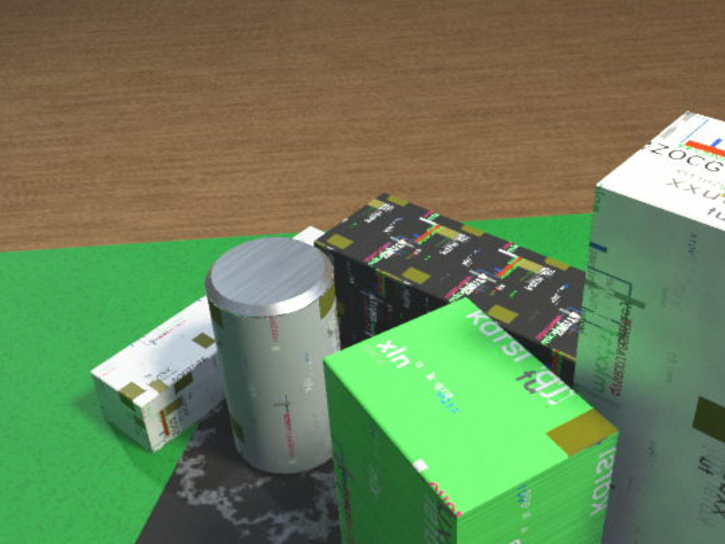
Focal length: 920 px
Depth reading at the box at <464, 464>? 0.314m
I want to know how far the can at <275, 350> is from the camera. 0.458m
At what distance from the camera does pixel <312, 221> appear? 1.881m
